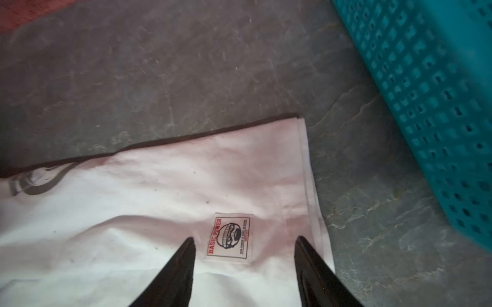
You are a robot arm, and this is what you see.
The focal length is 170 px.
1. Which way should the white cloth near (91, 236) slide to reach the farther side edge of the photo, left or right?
Right
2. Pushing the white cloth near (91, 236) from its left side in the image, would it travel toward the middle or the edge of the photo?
The middle
